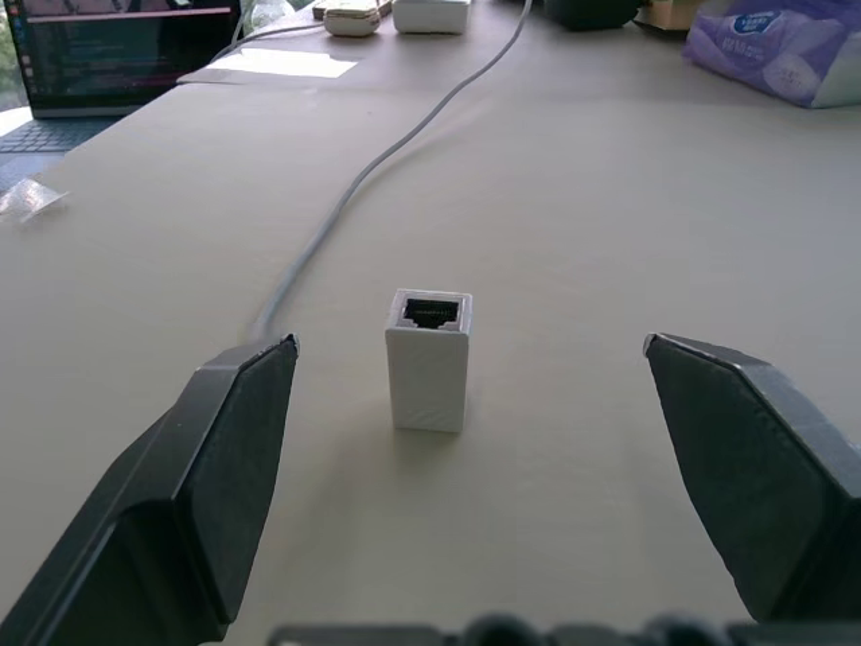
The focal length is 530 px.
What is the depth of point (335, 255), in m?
0.20
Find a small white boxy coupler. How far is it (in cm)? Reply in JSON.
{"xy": [431, 357], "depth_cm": 12.5}
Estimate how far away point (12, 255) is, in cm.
20.4
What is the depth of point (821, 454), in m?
0.06
